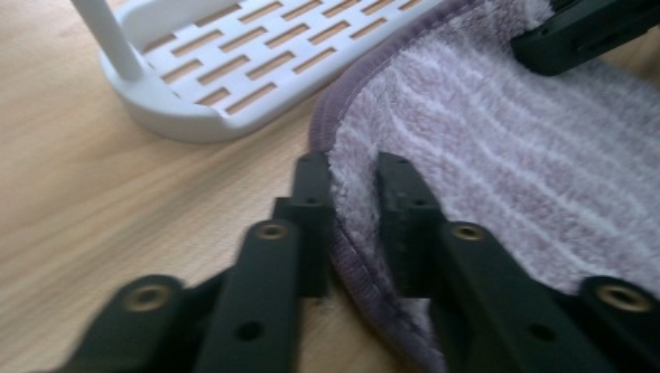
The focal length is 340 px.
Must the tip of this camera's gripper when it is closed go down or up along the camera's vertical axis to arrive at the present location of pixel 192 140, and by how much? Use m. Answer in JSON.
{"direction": "up", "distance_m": 0.018}

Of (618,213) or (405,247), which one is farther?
(618,213)

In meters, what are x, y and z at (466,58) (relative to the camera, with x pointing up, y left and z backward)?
(0.048, -0.050, -0.125)

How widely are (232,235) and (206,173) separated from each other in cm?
2.4

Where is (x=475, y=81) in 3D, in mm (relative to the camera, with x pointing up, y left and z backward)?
(38, -52, -120)

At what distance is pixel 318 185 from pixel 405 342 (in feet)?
0.14

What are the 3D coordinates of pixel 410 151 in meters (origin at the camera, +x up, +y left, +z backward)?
(0.011, -0.025, -0.104)

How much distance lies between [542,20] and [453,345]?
0.12 metres

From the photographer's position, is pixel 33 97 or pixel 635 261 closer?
pixel 635 261

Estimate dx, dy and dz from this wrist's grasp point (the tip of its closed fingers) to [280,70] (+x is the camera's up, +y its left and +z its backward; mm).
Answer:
(48, 29, -22)

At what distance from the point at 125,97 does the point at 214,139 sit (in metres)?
0.03

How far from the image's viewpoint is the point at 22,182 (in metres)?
0.11

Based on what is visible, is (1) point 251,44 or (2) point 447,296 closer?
(2) point 447,296

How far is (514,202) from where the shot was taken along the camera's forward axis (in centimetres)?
9.9

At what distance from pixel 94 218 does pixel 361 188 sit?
8.3 cm

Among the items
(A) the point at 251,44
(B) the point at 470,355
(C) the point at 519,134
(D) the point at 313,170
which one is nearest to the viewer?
(B) the point at 470,355

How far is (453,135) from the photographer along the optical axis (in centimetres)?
10.8

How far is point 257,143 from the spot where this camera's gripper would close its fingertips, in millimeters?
41

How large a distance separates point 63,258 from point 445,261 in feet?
0.35

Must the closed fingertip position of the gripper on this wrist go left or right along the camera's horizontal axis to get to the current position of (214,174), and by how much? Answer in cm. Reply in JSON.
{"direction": "left", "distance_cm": 4.9}

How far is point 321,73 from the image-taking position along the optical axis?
0.13 meters

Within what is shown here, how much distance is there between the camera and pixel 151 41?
0.13m

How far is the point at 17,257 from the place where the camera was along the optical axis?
0.10 metres

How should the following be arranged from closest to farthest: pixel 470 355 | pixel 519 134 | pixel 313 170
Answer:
1. pixel 470 355
2. pixel 313 170
3. pixel 519 134

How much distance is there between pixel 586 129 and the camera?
115mm

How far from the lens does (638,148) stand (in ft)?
0.36

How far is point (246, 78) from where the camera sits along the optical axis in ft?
0.43
